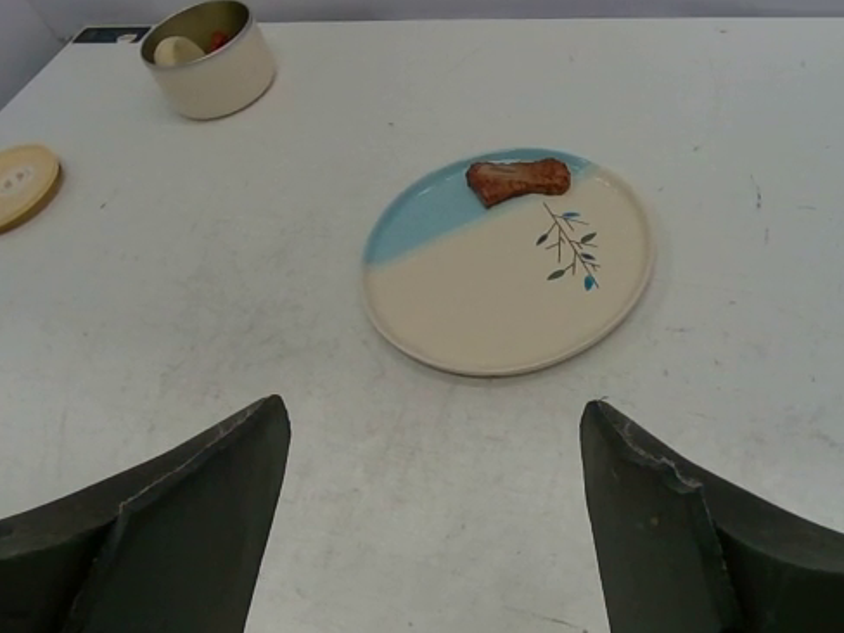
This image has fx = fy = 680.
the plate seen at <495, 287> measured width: 0.204 m.
